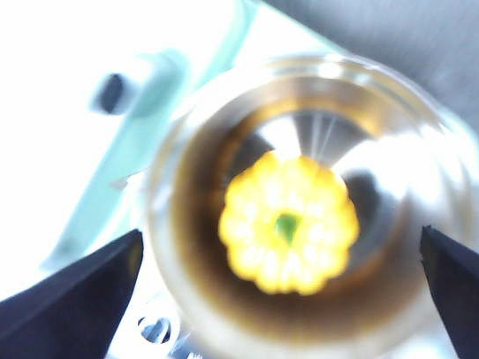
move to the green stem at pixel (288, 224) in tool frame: 0.3 cm to the right, 4.9 cm down, 8.7 cm forward.
